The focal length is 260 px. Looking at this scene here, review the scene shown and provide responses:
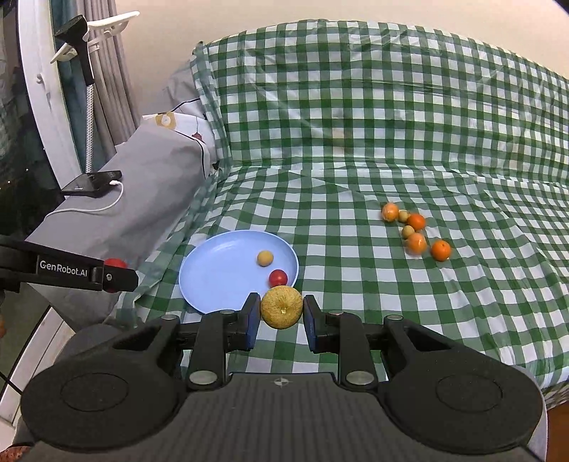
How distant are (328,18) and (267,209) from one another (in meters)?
0.667

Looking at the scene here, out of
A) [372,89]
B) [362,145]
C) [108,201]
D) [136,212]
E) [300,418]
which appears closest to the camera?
[300,418]

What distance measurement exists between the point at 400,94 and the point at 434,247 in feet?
1.530

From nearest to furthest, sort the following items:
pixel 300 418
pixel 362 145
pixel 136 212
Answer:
pixel 300 418, pixel 136 212, pixel 362 145

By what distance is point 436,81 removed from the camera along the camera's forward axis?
574 millimetres

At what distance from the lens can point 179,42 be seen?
0.757 meters

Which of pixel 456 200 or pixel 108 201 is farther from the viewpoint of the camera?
pixel 456 200

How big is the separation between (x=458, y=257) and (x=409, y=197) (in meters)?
0.214

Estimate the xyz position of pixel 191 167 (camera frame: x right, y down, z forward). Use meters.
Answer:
(-0.233, -0.176, 0.630)

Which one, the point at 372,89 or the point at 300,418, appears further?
the point at 372,89

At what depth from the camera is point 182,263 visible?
463 millimetres

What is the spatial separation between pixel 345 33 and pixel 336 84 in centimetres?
16.7

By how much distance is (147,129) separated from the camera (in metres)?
0.591

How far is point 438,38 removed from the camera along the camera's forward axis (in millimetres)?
511

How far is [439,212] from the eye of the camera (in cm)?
53.0

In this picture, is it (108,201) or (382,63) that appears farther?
(382,63)

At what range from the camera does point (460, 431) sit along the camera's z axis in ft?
0.106

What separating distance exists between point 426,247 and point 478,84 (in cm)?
57.8

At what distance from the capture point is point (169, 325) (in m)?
0.085

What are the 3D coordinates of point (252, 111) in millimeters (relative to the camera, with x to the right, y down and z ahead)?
(-88, -366, 709)

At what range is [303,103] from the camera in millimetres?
684

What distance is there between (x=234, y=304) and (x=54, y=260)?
1.024 feet

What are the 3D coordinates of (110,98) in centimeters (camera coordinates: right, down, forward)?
(-63.4, -51.3, 72.8)
